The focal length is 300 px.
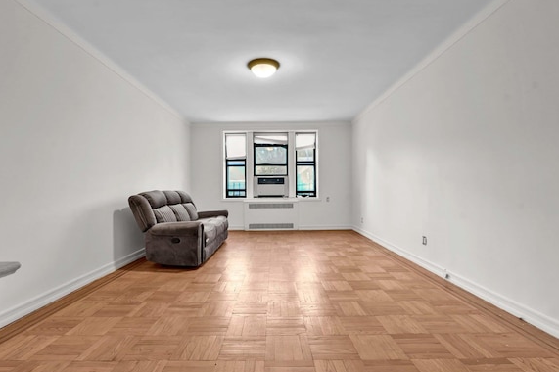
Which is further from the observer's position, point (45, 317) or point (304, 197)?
point (304, 197)

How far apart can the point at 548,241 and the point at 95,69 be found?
4526 mm

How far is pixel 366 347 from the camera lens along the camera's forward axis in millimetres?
1935

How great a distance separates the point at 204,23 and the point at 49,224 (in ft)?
7.67

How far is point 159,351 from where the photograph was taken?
1.87m

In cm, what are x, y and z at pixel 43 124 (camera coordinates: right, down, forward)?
(-209, -54, 265)

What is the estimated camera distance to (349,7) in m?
2.73

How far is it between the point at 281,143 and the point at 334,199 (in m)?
1.90

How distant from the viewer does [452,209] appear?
3.24 meters

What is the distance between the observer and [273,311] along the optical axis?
2.48m

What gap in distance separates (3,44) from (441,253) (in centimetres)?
447

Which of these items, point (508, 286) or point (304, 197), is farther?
point (304, 197)

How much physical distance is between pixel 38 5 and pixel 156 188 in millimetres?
3055

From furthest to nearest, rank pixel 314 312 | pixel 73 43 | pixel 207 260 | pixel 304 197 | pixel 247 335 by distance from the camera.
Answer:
pixel 304 197 > pixel 207 260 > pixel 73 43 > pixel 314 312 > pixel 247 335

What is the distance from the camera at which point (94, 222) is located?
3.36 m

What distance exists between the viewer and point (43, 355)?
5.98 feet

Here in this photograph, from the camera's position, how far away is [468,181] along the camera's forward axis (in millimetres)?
2986

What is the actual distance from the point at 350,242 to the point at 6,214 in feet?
15.9

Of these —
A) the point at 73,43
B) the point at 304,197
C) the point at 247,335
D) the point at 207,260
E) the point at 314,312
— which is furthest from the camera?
the point at 304,197

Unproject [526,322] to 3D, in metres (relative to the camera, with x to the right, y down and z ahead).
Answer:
(1.83, 1.02, 2.29)

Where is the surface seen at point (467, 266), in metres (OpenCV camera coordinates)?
(1.83, 0.79, 3.00)

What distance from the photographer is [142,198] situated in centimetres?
394

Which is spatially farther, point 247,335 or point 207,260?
point 207,260
